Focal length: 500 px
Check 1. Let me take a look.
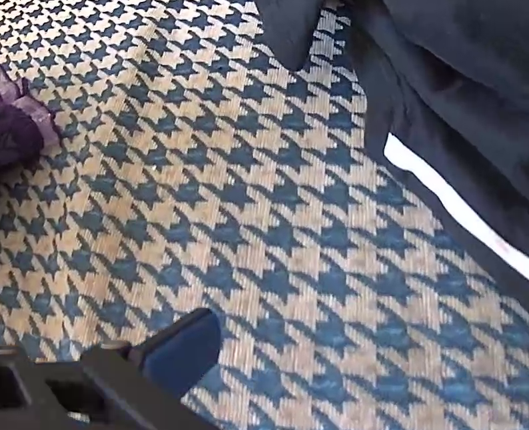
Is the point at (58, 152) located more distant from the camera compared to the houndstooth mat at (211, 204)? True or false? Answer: True
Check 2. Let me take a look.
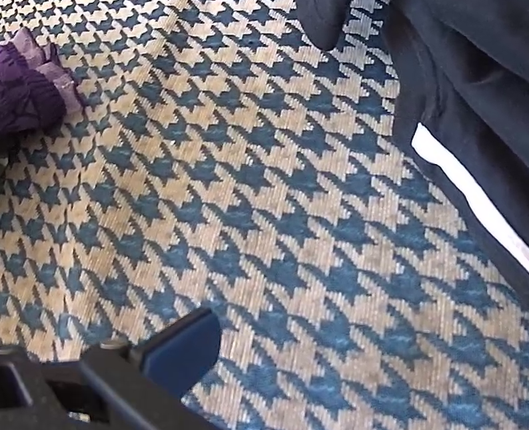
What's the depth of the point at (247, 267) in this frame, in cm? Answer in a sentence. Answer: The camera sees the point at (247, 267) at a depth of 20 cm.
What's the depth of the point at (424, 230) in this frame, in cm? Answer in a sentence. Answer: The point at (424, 230) appears at a camera distance of 19 cm.
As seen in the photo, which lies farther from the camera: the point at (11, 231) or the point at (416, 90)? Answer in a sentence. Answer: Between the point at (11, 231) and the point at (416, 90), the one lying at greater depth is the point at (11, 231).
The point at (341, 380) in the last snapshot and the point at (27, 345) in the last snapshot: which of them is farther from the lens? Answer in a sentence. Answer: Of the point at (341, 380) in the last snapshot and the point at (27, 345) in the last snapshot, the camera is farther from the point at (27, 345) in the last snapshot.
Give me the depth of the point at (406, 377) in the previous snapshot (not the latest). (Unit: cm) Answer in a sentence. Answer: The distance between the lens and the point at (406, 377) in the previous snapshot (not the latest) is 18 cm.
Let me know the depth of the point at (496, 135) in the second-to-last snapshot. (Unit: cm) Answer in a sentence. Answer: The depth at the point at (496, 135) in the second-to-last snapshot is 16 cm.
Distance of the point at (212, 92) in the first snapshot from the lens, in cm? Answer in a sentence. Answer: Measured from the camera, the point at (212, 92) in the first snapshot is 28 cm away.
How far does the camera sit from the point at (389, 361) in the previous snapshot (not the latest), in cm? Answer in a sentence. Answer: The point at (389, 361) in the previous snapshot (not the latest) is at a depth of 18 cm.
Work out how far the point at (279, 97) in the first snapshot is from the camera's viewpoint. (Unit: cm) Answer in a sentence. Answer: The point at (279, 97) in the first snapshot is at a depth of 27 cm.
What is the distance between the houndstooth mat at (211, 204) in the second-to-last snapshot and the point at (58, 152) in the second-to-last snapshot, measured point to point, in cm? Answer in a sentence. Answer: As the crow flies, the houndstooth mat at (211, 204) in the second-to-last snapshot to the point at (58, 152) in the second-to-last snapshot is 12 cm.
